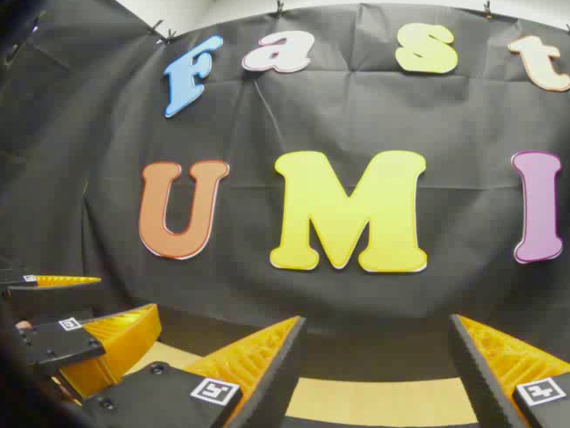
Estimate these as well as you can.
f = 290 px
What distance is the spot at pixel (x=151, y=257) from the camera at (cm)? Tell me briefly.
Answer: 70.4 cm from the camera.
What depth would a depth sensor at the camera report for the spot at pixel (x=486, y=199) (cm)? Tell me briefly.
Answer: Roughly 55.8 cm from the viewpoint.
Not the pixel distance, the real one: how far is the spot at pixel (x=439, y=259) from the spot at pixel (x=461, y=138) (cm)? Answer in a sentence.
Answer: That's roughly 37.1 cm.
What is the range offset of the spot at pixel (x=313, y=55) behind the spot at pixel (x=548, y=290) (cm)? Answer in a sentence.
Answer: My estimate is 29.4 cm.
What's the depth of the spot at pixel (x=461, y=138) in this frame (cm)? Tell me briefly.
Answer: About 60.7 cm from the camera.
